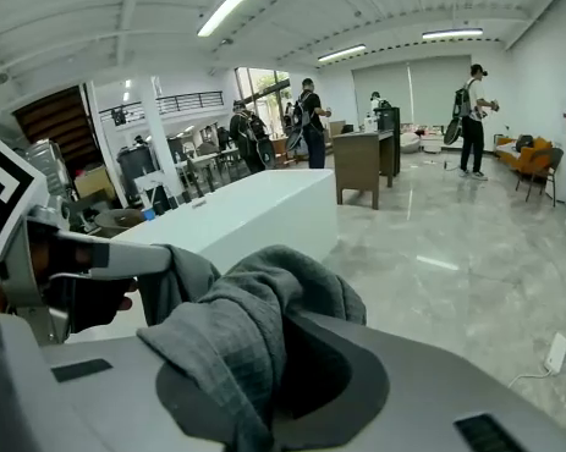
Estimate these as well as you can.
Q: what's the gap in depth from the point at <426, 257> to the point at <399, 196>
A: 0.87 meters
Q: what's the gap in depth from the point at <146, 77> to the point at <355, 120>
A: 2.59 meters
Q: what's the gap in depth from the point at <144, 83> to the point at <329, 122>
A: 3.13 meters
